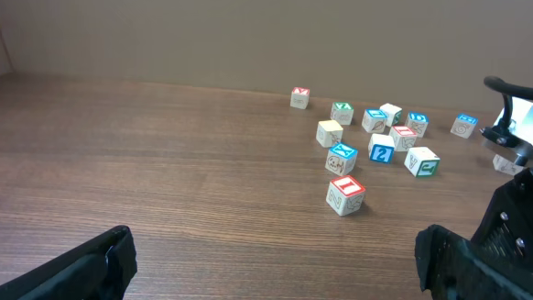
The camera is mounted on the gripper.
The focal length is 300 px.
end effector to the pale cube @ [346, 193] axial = 19.6 cm.
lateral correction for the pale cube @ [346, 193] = Right.
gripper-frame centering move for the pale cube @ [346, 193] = Right by 7.3 cm; down by 12.8 cm.
